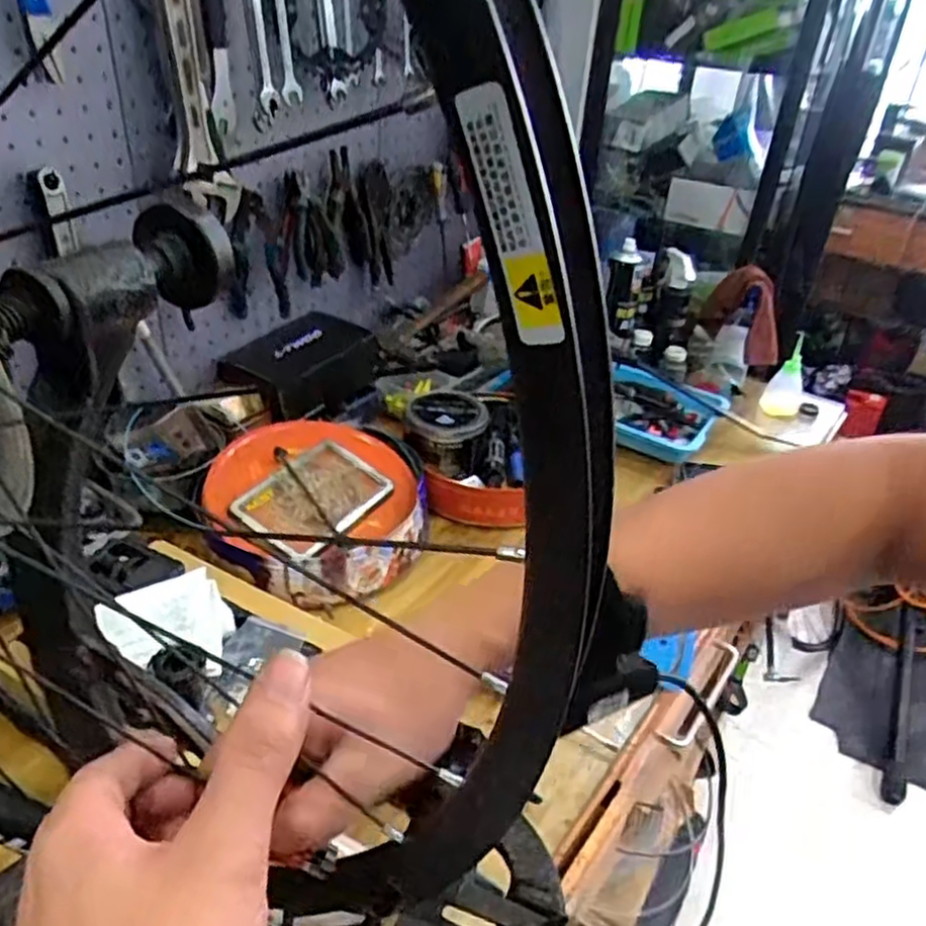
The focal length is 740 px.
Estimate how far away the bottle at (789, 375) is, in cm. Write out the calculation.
Edge pixels: (803, 334), (764, 414)
True size ~ 16.4 cm
Size in the image = sqrt((803 - 764)**2 + (414 - 334)**2) = 89 px
Depth = focal length * true size / size in the image = 740 * 16.4 / 89 = 136.4 cm
